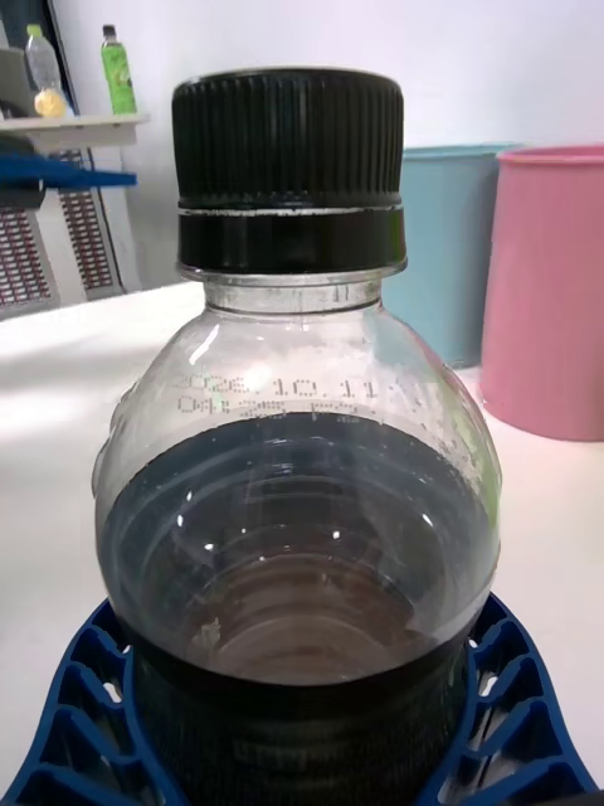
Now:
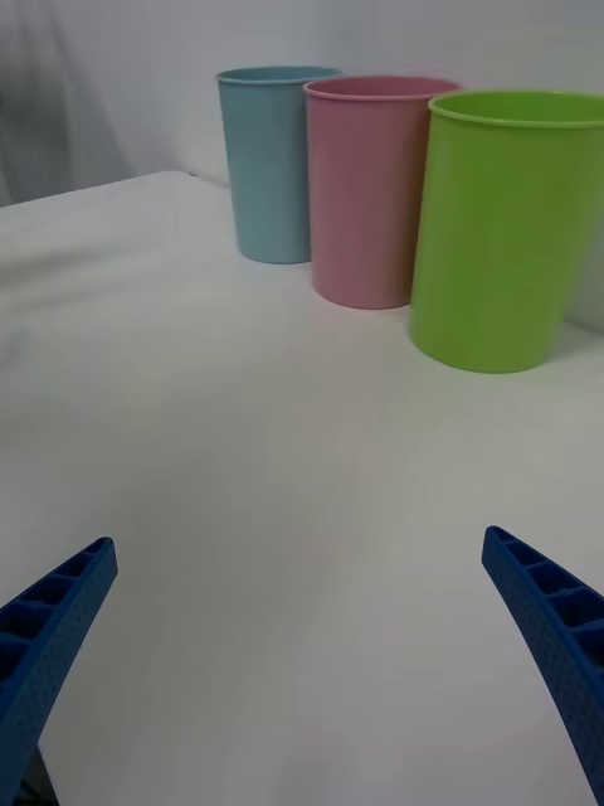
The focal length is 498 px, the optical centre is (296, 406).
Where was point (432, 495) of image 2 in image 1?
out of view
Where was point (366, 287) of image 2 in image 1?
[564, 408]
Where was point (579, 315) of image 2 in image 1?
out of view
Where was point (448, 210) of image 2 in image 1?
out of view
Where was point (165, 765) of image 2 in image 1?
out of view
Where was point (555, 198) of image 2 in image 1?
out of view
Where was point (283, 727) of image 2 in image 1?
out of view
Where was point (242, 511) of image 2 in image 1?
out of view
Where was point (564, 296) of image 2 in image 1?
out of view
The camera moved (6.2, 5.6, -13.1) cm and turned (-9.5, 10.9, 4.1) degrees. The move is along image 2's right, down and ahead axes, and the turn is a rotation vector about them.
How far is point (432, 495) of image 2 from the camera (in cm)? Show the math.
Same point in image 1: out of view, so can't triangulate
Depth by eye ≈ 37.7 cm
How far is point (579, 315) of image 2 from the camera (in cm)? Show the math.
Same point in image 1: out of view, so can't triangulate
Depth by eye ≈ 55.9 cm
